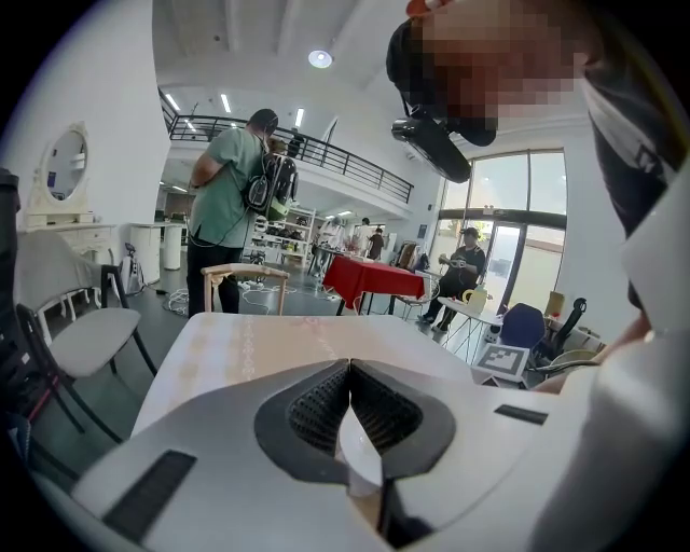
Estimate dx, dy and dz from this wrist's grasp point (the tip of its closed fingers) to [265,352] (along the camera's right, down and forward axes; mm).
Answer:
(-163, 83, 162)

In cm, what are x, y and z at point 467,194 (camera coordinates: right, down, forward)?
(327.8, -234.4, 365.3)

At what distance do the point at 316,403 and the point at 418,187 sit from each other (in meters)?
6.174

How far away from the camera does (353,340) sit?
384mm

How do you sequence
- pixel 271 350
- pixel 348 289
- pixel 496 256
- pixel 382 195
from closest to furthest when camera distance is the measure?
pixel 271 350 → pixel 348 289 → pixel 496 256 → pixel 382 195

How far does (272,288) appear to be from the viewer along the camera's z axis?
2309 millimetres

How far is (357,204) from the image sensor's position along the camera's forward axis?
4.771 m

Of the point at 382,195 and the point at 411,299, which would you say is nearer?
the point at 411,299

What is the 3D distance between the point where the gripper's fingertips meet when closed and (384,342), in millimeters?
325

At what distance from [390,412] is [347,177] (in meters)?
4.883

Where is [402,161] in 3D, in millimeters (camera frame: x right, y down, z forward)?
(1787, -3923, 4605)

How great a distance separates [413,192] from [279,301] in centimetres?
584.1

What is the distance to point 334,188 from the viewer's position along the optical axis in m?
4.028

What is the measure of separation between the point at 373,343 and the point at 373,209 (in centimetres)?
521.7

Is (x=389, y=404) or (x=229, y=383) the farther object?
(x=229, y=383)

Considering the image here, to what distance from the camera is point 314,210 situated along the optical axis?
402.0 cm

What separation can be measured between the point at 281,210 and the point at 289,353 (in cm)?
82.9

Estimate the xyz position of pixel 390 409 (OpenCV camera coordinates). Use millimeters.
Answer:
(20, 62, 64)

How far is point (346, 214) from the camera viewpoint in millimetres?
5448

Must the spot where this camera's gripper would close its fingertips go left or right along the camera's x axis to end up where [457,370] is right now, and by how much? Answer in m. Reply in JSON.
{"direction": "right", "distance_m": 0.257}

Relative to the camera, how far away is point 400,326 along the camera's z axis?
1.692ft

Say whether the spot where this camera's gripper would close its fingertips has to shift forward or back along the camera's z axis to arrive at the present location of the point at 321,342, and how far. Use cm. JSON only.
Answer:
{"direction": "forward", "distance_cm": 23.8}

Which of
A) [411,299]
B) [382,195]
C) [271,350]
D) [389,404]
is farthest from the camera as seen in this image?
[382,195]

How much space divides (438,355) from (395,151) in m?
6.036

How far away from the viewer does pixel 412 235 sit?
501.5cm

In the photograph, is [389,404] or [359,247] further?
[359,247]

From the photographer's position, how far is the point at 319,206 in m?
5.162
